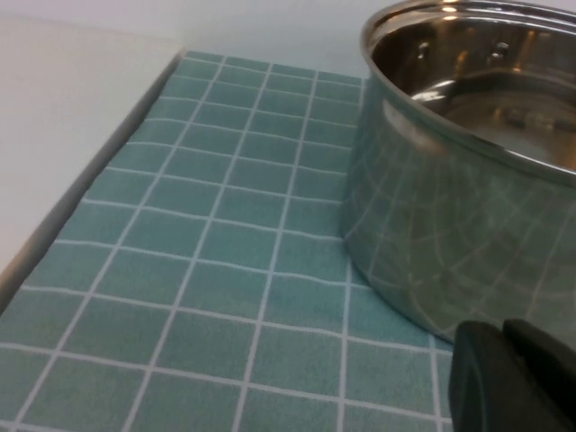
Q1. From where this photo was taken, how far away is pixel (230, 303)?
A1. Estimated at 33.3cm.

Q2. Which sits closer to the camera, pixel (454, 389) or pixel (302, 205), in this frame?
A2. Pixel (454, 389) is closer to the camera.

Q3. Give me the depth of pixel (274, 59).
A3. Maybe 63.0cm.

